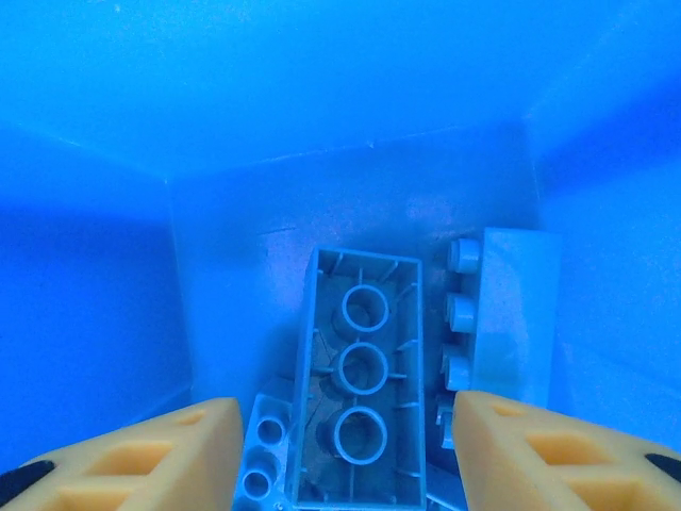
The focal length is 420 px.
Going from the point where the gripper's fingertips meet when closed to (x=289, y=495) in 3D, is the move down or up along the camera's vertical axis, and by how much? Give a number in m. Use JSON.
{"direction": "down", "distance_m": 0.018}

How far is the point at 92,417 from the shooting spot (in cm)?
10.3

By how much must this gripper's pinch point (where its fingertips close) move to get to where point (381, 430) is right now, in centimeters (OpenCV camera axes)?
(0.8, 0.6, 0.4)

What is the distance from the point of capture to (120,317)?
0.118 m

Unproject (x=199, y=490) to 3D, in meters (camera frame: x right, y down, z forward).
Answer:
(-0.024, 0.039, 0.069)

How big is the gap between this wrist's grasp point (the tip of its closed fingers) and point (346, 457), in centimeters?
1.1

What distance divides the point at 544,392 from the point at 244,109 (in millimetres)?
105

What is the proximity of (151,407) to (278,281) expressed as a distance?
54mm

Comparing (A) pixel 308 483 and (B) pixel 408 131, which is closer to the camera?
(A) pixel 308 483

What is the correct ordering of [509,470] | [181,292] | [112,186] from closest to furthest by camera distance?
1. [509,470]
2. [112,186]
3. [181,292]

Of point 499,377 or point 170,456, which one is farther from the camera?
point 499,377

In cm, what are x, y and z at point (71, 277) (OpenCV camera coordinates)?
(-6.8, 0.5, 10.3)

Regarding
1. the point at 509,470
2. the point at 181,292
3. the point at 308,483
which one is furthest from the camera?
the point at 181,292

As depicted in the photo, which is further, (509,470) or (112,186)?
(112,186)

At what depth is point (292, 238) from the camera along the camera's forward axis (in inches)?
5.50

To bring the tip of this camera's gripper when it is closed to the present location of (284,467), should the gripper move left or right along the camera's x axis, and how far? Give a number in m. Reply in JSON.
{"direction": "left", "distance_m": 0.018}

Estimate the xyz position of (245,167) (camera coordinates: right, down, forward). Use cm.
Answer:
(-3.3, -3.0, 14.0)

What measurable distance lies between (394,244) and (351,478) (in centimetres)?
7.0

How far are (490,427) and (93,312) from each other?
0.326ft

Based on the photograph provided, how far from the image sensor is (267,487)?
4.83 inches

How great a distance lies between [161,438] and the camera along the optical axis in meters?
0.071

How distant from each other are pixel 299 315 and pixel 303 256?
0.066ft

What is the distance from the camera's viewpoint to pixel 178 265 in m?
0.145

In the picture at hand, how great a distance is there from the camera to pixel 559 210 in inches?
4.73

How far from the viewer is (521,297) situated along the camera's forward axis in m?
0.104

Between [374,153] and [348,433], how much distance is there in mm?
84

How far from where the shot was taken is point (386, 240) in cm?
13.6
